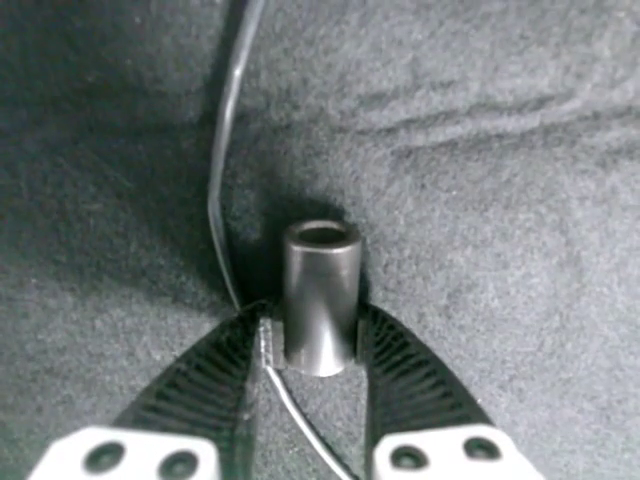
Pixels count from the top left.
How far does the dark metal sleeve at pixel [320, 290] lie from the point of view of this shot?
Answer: 4.7 inches.
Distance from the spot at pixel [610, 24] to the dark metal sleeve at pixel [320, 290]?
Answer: 4.2 inches.
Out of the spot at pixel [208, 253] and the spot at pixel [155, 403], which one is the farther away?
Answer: The spot at pixel [208, 253].
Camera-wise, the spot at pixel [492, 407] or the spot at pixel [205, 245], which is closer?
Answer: The spot at pixel [205, 245].
